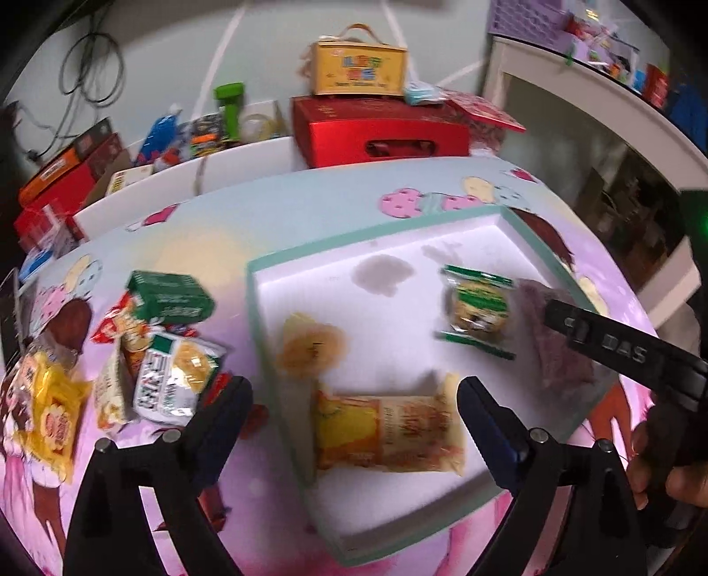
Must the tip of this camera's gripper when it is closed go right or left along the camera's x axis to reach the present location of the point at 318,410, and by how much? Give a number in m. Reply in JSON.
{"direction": "left", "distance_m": 0.019}

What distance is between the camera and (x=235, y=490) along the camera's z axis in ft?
0.450

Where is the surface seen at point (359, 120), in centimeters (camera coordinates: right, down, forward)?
(1.2, -31.3, 38.5)

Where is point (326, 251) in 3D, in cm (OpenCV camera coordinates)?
(-2.3, -4.7, 23.6)

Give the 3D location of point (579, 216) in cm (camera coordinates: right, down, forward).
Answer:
(137.4, -53.3, 115.3)

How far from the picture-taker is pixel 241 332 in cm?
20.5

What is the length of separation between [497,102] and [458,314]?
2.448 ft

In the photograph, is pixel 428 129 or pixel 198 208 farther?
pixel 428 129

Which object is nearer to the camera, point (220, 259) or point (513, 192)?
point (220, 259)

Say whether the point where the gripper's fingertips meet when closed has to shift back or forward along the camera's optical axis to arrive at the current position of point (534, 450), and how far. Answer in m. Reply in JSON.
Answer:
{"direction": "back", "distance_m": 0.072}

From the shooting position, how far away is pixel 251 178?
1.196ft

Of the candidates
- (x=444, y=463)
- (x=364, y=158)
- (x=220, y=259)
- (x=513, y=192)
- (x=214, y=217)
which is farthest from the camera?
(x=364, y=158)

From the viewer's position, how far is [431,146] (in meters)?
0.447

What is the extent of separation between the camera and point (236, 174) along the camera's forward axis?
1.146ft

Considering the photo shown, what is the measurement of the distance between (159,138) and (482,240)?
660 mm

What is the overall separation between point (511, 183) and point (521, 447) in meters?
0.425

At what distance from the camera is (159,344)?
0.501ft

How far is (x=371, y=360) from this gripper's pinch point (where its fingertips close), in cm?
6.7

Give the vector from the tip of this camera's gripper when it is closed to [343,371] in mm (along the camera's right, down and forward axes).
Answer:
(-7, 13, 60)

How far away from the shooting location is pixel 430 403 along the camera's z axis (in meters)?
0.142

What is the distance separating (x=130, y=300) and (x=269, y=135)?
389mm

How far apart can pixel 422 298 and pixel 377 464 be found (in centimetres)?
14.4

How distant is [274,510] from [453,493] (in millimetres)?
117

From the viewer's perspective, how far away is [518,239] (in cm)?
26.9

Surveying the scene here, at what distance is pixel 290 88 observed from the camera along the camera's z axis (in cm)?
48.8

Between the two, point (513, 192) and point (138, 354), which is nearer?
point (138, 354)

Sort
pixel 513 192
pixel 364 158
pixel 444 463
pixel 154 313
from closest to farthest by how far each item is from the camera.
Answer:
1. pixel 444 463
2. pixel 154 313
3. pixel 513 192
4. pixel 364 158
